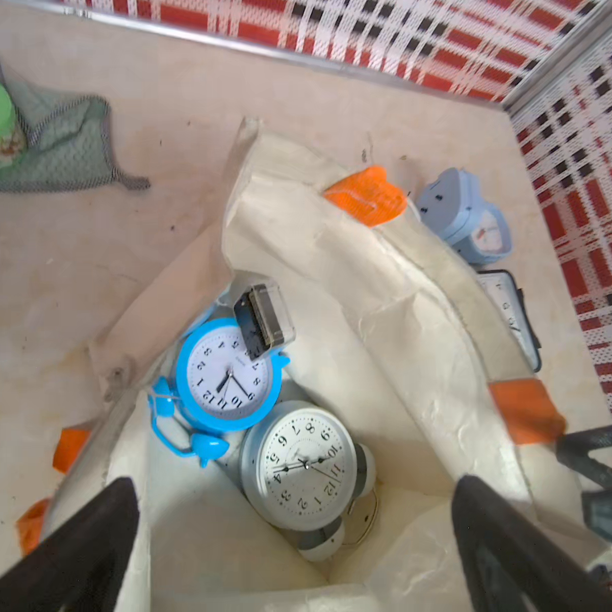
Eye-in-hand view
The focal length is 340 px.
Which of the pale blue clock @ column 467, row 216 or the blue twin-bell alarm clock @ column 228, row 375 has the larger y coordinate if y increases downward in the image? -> The blue twin-bell alarm clock.
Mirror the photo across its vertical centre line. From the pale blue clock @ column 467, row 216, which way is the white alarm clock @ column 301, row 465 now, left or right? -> Right.
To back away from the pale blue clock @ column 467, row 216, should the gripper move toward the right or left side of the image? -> Left.
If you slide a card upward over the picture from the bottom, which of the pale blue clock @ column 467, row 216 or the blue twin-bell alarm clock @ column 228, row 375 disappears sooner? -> The blue twin-bell alarm clock.
